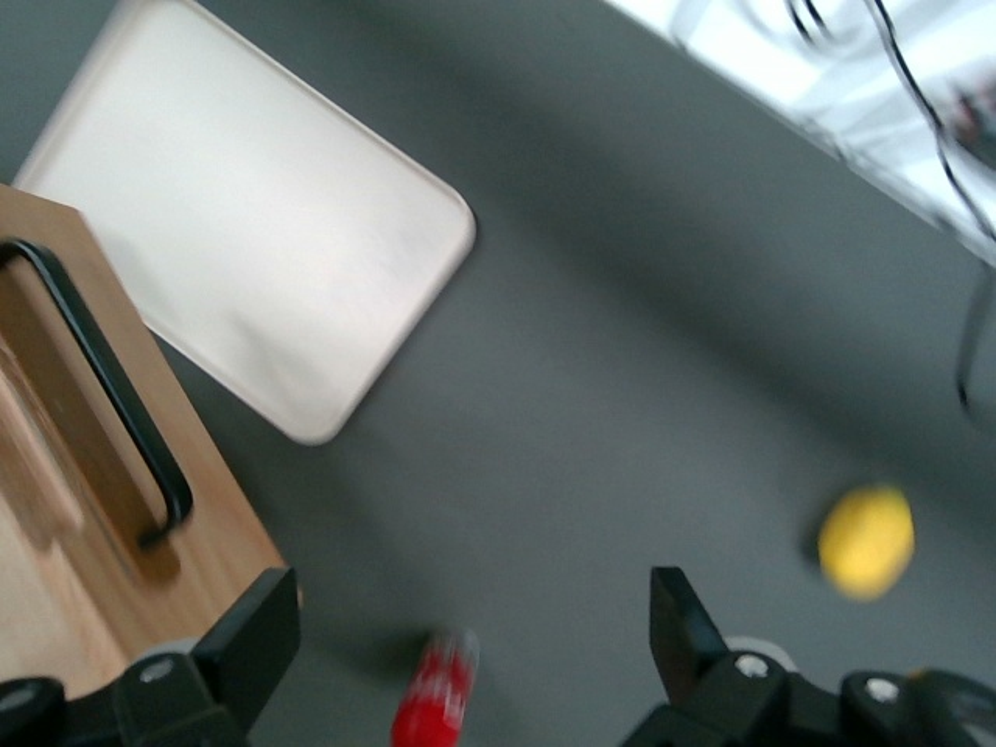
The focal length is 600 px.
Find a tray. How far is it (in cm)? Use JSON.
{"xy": [251, 234], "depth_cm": 56.3}
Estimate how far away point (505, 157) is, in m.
0.54
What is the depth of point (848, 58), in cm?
50.9
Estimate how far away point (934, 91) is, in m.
0.51
